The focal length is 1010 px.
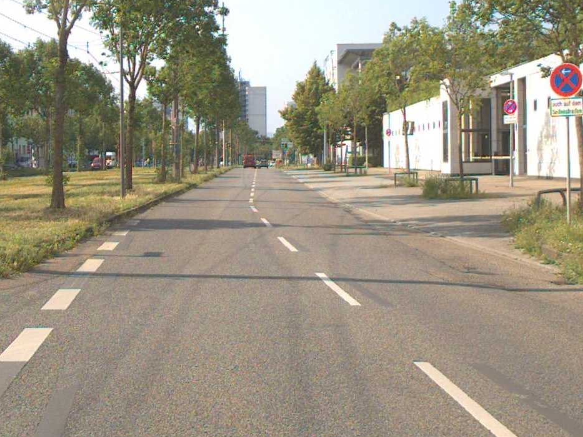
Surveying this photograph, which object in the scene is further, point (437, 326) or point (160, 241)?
point (160, 241)

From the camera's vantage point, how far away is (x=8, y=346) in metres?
8.41

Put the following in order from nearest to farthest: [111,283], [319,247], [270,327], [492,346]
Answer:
[492,346]
[270,327]
[111,283]
[319,247]

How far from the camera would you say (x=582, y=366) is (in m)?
8.08

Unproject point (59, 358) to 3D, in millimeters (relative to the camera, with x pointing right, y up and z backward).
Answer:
(-1844, -1058, -7967)

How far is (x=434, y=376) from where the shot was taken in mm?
7537

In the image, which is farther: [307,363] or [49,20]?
[49,20]

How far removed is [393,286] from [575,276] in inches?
119

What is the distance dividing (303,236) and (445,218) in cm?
626

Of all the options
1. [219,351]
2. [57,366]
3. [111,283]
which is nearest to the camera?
[57,366]

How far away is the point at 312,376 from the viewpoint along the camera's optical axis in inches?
294

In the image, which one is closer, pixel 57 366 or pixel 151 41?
pixel 57 366

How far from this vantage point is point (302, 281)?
1324cm

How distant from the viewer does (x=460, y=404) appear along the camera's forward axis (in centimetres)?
665

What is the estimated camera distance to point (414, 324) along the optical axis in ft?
32.5

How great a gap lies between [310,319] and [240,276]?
12.2 ft

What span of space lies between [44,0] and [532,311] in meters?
13.5

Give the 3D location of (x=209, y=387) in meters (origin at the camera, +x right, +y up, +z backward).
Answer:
(-0.57, -1.13, -7.10)

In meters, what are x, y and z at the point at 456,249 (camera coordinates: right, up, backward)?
(2.98, -0.52, -18.70)

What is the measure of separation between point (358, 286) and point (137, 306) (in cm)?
331

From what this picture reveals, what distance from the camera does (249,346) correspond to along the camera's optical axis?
860 centimetres

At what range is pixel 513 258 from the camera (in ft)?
55.8

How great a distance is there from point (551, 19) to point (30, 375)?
1870cm
